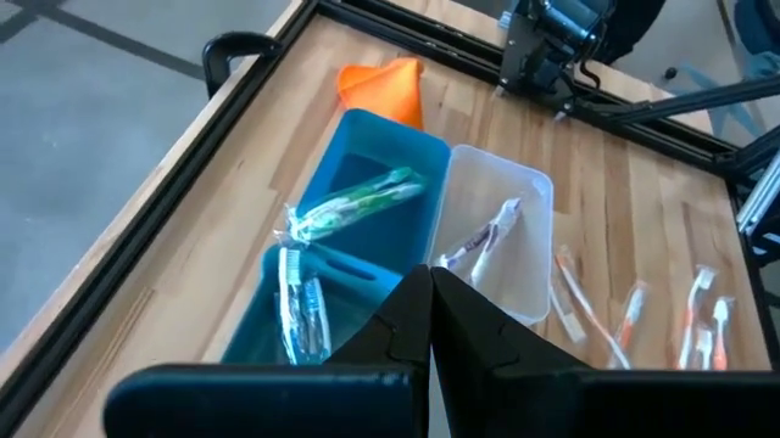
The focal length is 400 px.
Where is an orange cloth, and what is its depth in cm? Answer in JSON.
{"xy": [378, 89], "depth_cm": 48.9}
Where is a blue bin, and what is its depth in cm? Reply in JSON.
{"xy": [358, 284], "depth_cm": 36.7}
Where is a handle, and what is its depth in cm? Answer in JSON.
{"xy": [234, 44], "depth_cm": 48.7}
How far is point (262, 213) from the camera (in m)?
0.428
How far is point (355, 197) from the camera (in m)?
0.394
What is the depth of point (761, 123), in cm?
234.2
